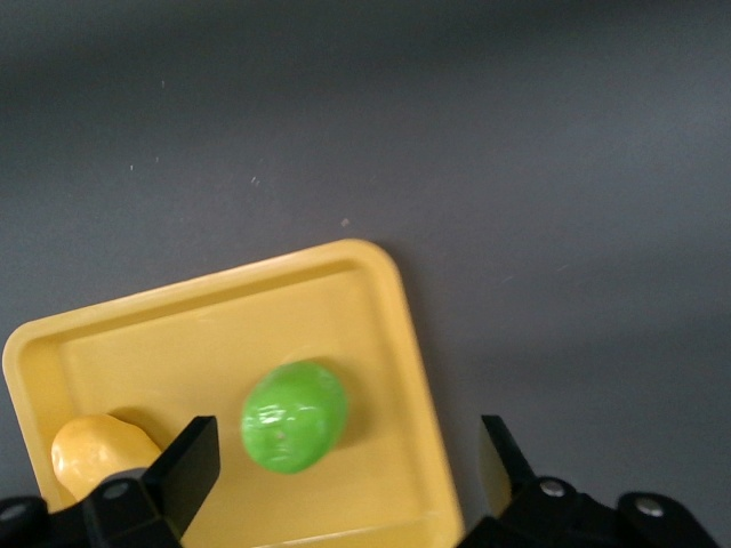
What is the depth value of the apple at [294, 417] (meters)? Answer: That's 0.296 meters.
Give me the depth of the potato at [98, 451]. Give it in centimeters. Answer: I'd say 33.9 centimeters.
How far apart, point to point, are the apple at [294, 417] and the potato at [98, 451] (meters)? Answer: I'd say 0.170 meters.
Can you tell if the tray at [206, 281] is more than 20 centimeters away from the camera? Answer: yep
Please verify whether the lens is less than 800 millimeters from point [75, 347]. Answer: yep
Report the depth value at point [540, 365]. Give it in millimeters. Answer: Its depth is about 347 millimeters.
